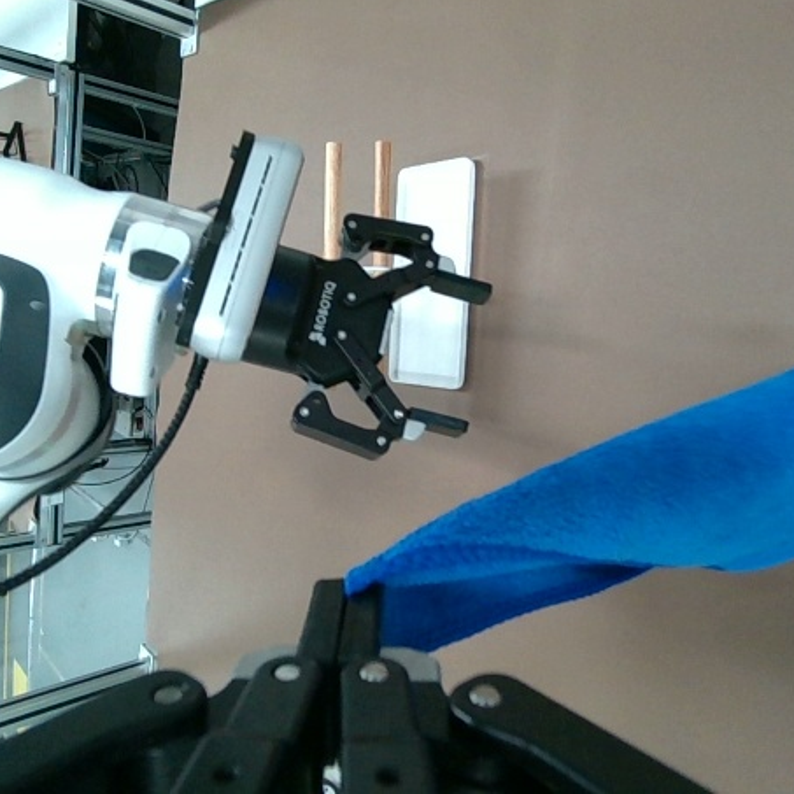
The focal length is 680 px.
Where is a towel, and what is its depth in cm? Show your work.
Position in the image: (756, 477)
Edge pixels: (632, 431), (681, 566)
Apparent span = √((681 − 632)² + (566 − 431)²) = 144 px
Real span ≈ 4.1 cm
Distance = focal length × real span ÷ apparent span = 680 × 4.1 ÷ 144 = 19.4 cm
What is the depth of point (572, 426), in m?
0.635
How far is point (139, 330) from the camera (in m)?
0.365
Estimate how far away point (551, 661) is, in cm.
65.2
